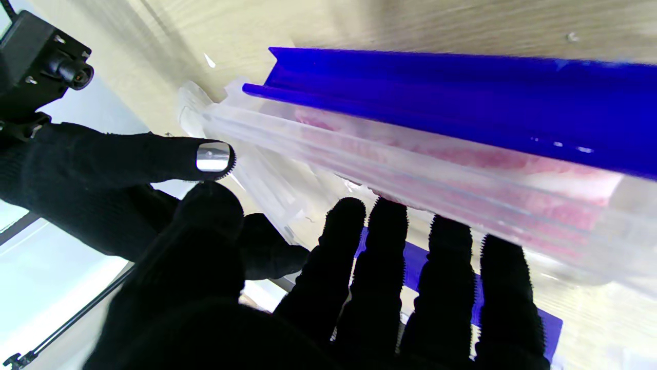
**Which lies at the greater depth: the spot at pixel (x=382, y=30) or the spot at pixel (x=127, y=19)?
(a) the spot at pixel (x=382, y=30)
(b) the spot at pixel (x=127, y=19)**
(b) the spot at pixel (x=127, y=19)

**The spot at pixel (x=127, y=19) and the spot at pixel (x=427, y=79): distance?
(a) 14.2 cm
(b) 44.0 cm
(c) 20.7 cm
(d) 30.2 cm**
(d) 30.2 cm

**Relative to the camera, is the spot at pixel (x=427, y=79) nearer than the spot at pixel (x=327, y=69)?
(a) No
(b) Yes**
(b) Yes

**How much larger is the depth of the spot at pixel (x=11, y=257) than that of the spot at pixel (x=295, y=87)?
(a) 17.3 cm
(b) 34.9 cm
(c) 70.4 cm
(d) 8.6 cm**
(c) 70.4 cm

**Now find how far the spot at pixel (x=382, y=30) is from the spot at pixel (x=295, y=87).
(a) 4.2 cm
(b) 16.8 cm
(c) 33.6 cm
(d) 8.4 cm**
(a) 4.2 cm

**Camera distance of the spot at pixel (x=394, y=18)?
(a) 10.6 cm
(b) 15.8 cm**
(a) 10.6 cm

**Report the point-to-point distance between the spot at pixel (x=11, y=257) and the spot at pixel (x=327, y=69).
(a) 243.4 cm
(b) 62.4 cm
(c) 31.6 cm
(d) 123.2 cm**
(d) 123.2 cm

